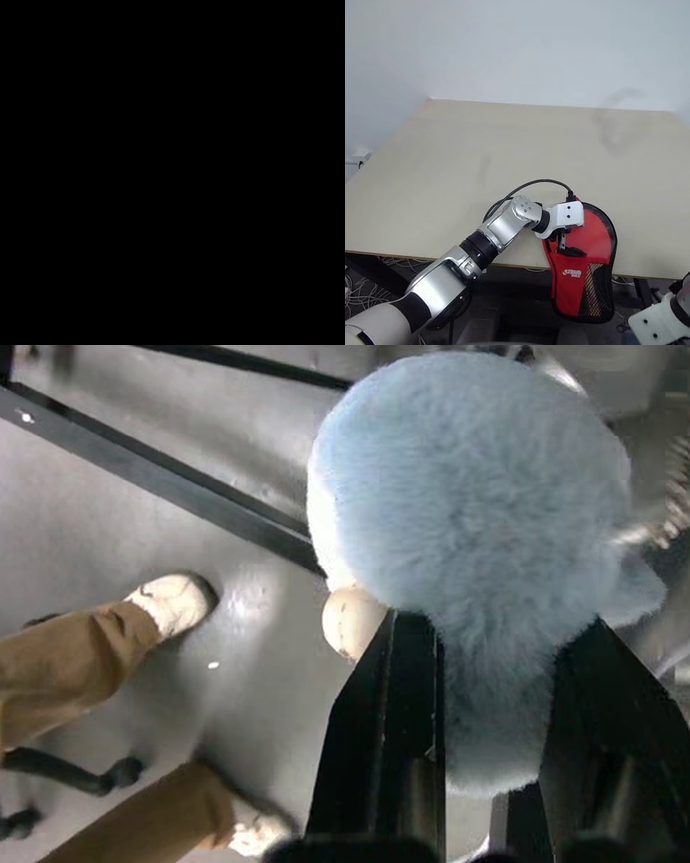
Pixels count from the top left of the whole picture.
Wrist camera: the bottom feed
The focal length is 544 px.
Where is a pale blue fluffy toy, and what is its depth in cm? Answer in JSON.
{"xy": [471, 512], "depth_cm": 7.6}
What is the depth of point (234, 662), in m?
0.921
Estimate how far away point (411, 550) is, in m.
0.078
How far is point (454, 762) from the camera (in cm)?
7.9
